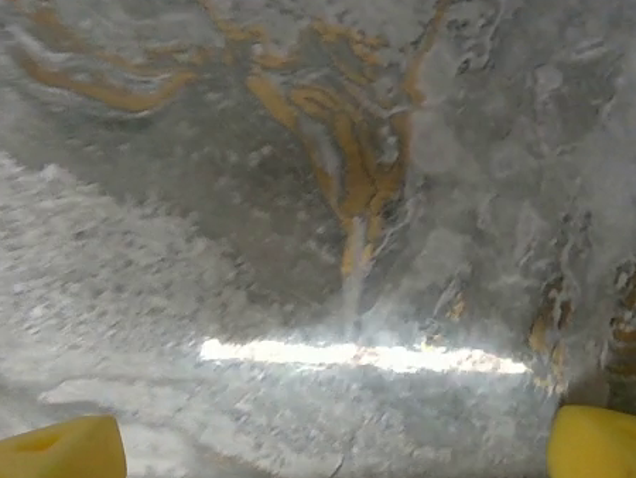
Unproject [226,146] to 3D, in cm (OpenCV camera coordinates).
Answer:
(-1.5, -1.5, 9.0)

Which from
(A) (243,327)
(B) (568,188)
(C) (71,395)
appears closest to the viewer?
(B) (568,188)

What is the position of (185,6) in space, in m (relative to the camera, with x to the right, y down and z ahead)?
(-0.020, -0.035, 0.083)

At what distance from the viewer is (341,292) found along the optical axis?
9.5cm

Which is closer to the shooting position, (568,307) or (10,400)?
(568,307)

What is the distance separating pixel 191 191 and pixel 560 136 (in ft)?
0.195

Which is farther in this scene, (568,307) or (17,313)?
(17,313)

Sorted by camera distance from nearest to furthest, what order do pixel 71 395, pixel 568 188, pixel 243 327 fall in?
pixel 568 188 < pixel 243 327 < pixel 71 395

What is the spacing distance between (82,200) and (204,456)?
6.0cm

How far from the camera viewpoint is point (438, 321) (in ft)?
0.300

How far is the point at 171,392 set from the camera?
0.380 ft

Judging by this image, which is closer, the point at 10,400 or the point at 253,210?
the point at 253,210

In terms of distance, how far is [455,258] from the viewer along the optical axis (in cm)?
8.6

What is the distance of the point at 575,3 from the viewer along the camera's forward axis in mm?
68

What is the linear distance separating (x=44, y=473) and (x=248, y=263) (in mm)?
43

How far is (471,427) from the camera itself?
9.8 cm

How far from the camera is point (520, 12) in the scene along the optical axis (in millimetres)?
70

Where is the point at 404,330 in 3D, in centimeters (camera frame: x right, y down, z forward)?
(1.5, 1.5, 9.4)

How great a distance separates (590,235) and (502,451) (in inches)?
1.70

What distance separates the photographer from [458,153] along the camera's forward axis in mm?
80

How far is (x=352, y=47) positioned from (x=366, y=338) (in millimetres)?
49

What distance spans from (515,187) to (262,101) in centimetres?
4.0

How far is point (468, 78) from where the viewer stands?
2.97 inches
